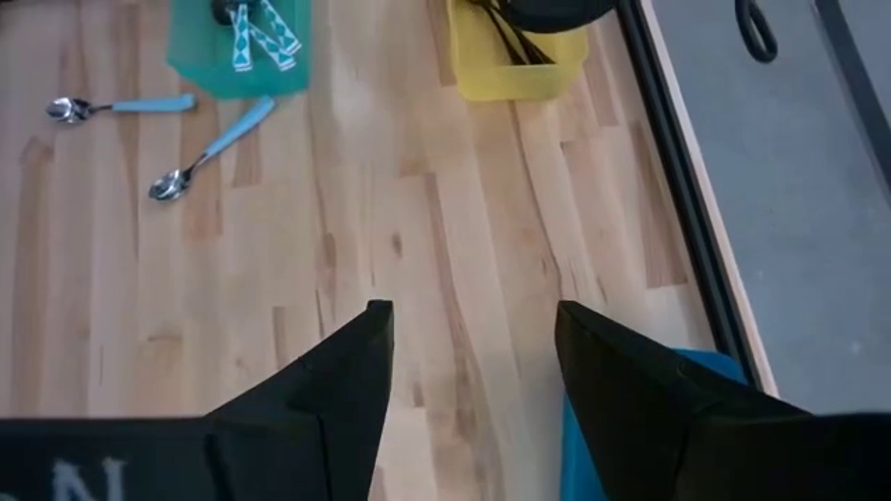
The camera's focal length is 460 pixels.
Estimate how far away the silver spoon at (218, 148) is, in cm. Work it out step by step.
Actual size ≈ 15.1 cm
Endpoints: (155, 199), (273, 106)
Size in pixels = √((273 − 155)² + (199 − 106)²) = 150 px
Distance from the camera = focal length × actual size / size in pixels = 460 × 15.1 / 150 = 46.3 cm
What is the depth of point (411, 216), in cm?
45.1
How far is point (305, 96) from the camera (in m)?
0.487
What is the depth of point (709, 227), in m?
0.423
